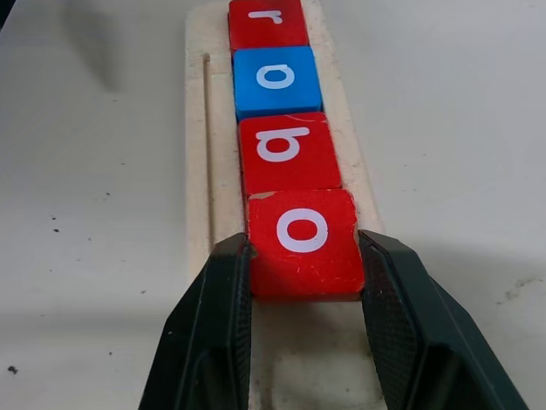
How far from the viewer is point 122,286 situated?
10.5 centimetres

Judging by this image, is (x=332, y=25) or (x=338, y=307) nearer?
(x=338, y=307)

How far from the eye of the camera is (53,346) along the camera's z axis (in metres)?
0.098

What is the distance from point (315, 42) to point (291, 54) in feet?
0.057

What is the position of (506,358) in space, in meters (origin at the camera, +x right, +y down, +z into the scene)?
(0.064, 0.042, 0.094)

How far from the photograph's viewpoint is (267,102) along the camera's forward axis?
0.401 feet

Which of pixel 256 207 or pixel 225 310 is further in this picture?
pixel 256 207

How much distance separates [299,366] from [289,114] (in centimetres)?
8.1

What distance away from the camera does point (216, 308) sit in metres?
0.065

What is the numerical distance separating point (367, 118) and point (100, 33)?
0.125 m

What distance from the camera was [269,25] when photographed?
0.460 ft

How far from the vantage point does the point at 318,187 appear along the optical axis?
10.7 centimetres

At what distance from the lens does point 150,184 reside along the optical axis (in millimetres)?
119

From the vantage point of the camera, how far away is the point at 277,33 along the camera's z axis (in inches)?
5.45

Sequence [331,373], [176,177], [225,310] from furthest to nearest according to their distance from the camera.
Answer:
1. [176,177]
2. [331,373]
3. [225,310]

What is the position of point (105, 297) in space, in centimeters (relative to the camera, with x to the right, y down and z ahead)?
(-5.1, 2.8, 10.3)

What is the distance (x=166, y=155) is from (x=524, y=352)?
12.6 centimetres

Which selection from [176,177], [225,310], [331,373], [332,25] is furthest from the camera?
[332,25]

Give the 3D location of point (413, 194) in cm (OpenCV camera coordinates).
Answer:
(4.8, -0.4, 11.7)

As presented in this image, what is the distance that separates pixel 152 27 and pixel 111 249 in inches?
4.16

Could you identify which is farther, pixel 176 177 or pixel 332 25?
pixel 332 25

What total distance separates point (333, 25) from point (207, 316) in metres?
0.143

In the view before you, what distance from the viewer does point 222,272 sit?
74 millimetres
